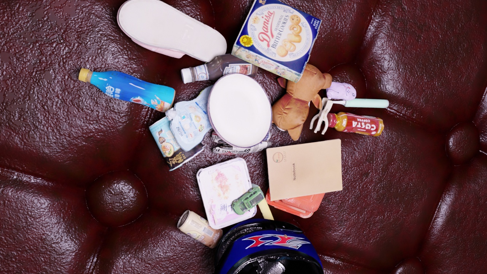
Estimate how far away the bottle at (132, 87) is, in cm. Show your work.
Opposite edges: (79, 73), (173, 101)
Actual size ≈ 23.5 cm
Apparent size = √((173 − 79)² + (101 − 73)²) = 98 px
Focal length ≈ 350 px
Depth = focal length × actual size / apparent size = 350 × 23.5 / 98 = 83.9 cm
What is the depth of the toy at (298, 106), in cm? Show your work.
Opposite edges: (318, 69), (276, 125)
Actual size ≈ 19.0 cm
Apparent size = √((318 − 276)² + (125 − 69)²) = 70 px
Depth = focal length × actual size / apparent size = 350 × 19.0 / 70 = 95.0 cm
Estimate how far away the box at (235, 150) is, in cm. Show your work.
Opposite edges: (213, 142), (271, 141)
Actual size ≈ 15.5 cm
Apparent size = √((271 − 213)² + (142 − 141)²) = 58 px
Depth = focal length × actual size / apparent size = 350 × 15.5 / 58 = 93.5 cm
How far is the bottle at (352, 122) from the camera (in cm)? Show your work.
Opposite edges: (327, 119), (384, 127)
Actual size ≈ 16.7 cm
Apparent size = √((384 − 327)² + (127 − 119)²) = 58 px
Depth = focal length × actual size / apparent size = 350 × 16.7 / 58 = 100.8 cm
